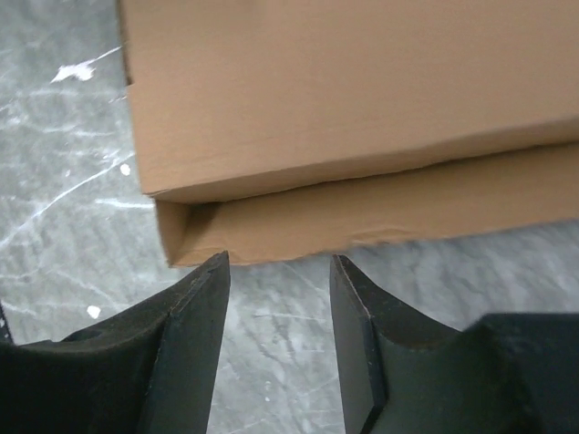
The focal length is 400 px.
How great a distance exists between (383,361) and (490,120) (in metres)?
0.16

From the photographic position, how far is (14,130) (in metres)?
0.30

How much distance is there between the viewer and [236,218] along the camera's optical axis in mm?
252

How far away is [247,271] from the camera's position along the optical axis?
271mm

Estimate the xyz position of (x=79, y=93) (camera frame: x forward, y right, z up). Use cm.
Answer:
(29.1, -15.4, 9.1)

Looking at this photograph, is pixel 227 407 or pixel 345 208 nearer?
pixel 345 208

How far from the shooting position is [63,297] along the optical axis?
0.967 ft

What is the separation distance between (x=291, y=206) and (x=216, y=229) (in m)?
0.05

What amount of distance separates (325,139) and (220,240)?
9.4cm

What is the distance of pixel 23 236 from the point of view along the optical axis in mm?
300

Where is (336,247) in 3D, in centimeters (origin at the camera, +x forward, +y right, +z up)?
(22.4, 2.7, -1.7)

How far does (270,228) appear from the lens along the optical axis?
0.24 metres

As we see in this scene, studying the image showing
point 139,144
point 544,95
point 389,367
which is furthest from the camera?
point 139,144

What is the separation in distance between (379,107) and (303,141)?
41 millimetres

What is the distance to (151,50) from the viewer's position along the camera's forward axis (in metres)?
0.21

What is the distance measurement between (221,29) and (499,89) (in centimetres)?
14.1

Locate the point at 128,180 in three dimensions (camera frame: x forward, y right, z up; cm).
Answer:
(28.5, -11.6, 2.7)

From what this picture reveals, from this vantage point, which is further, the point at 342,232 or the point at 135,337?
the point at 342,232

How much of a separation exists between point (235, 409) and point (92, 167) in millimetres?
201

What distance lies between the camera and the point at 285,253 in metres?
0.23

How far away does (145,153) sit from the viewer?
21.1cm

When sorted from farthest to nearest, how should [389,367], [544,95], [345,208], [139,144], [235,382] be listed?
[235,382] → [345,208] → [139,144] → [544,95] → [389,367]

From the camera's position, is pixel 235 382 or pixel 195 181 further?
pixel 235 382
